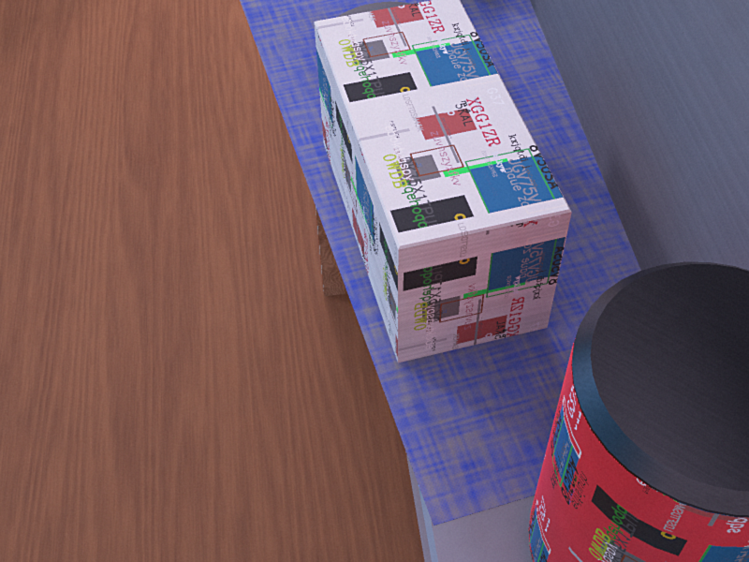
the box located at (x=438, y=178) depth: 13.3 inches.
the point at (x=570, y=197) z distance from camera: 16.8 inches.
the point at (x=283, y=407) z-depth: 47.4 inches.
sensor-to-point at (x=378, y=189) distance: 13.2 inches.
